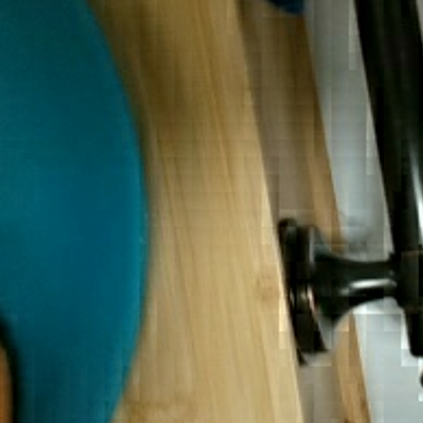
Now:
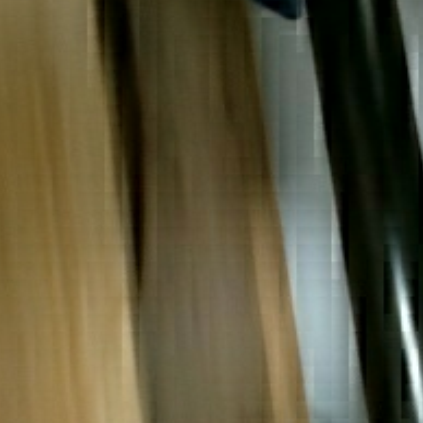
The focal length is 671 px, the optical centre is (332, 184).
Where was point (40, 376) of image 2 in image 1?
[207, 129]
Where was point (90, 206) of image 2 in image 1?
[230, 35]
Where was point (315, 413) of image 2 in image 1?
[344, 216]
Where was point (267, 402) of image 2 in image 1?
[314, 197]
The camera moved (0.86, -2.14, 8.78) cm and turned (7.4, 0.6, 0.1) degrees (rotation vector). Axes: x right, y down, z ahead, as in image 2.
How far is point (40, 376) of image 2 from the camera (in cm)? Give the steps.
In image 1: (207, 129)
Lens distortion: small
Without the rotation = (207, 129) rotated by (-7.4, -0.6, -0.1) degrees = (200, 216)
Shift in x = 200 − 40 = 160 px
Pixels from centre = 200 − 332 = -132 px
Depth = (focal length × move right − pixels from centre × move ahead) / shift = (671 × 0.86 − (-132) × 8.78) / 160 = (577.06 − (-1158.96)) / 160 = 1736.02 / 160 = 10.9 cm
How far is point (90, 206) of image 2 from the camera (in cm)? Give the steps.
In image 1: (230, 35)
Lens distortion: small
Without the rotation = (230, 35) rotated by (-7.4, -0.6, -0.1) degrees = (225, 124)
Shift in x = 225 − 90 = 135 px
Pixels from centre = 225 − 332 = -107 px
Depth = (focal length × move right − pixels from centre × move ahead) / shift = (671 × 0.86 − (-107) × 8.78) / 135 = (577.06 − (-939.46)) / 135 = 1516.52 / 135 = 11.2 cm
